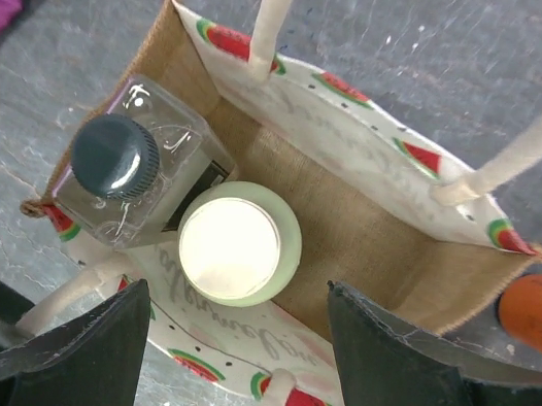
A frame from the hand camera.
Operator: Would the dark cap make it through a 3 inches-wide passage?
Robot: Yes
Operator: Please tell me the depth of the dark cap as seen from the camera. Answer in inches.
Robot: 6.4
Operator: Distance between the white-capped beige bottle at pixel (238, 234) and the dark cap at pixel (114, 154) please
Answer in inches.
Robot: 2.5
